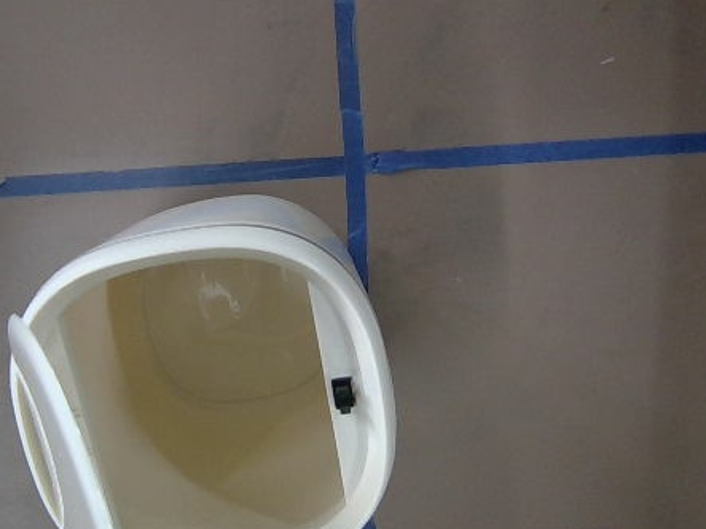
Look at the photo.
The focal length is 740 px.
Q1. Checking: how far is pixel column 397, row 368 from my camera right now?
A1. 397 millimeters.

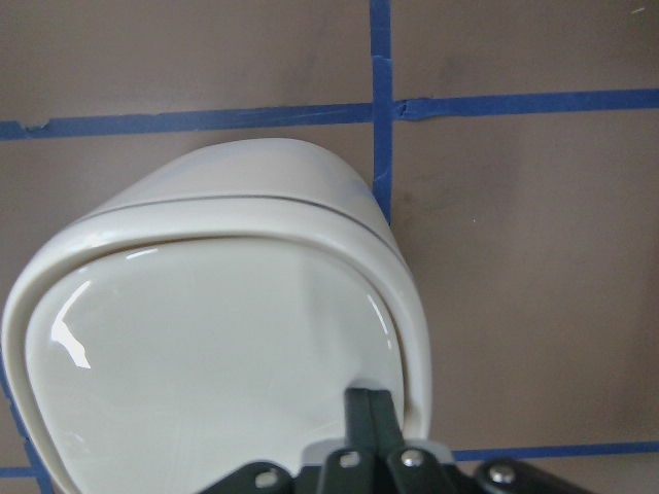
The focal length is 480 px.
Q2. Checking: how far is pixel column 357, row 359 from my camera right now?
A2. 144 millimeters.

